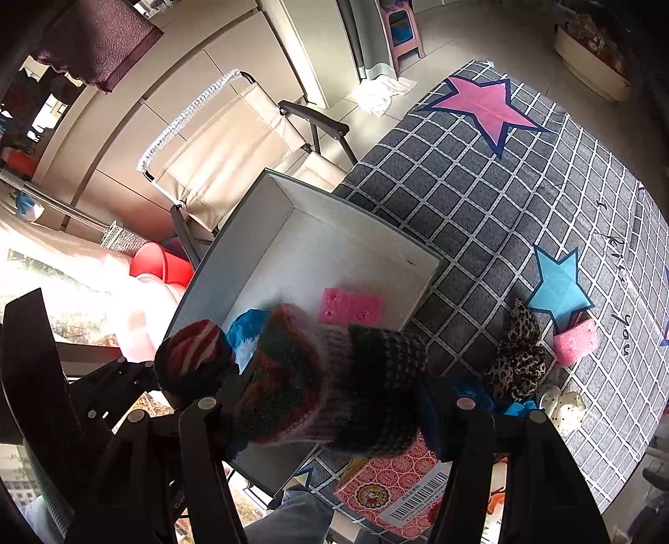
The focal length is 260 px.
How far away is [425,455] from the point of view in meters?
0.127

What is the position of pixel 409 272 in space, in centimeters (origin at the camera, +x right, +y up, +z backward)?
(8.1, 1.6, -28.3)

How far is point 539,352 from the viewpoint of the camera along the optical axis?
0.685ft

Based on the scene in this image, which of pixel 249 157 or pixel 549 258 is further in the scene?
pixel 249 157

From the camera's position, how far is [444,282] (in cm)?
28.6

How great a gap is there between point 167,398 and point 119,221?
3.183 feet

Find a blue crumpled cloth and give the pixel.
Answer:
[472,391]

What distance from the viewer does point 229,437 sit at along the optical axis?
67mm

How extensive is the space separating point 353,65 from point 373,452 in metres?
1.453

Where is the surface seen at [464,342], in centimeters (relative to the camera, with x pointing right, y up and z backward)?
(14.5, -6.5, -26.5)

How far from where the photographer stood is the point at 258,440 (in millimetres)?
74

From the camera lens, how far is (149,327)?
68.1 cm

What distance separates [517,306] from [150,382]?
0.353 meters

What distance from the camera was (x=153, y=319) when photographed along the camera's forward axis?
2.183 feet

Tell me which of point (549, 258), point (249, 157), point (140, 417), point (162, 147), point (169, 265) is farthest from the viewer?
point (169, 265)

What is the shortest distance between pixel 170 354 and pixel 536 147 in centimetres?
52.2

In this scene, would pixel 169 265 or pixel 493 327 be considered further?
pixel 169 265

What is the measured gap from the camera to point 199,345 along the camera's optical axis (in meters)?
0.142
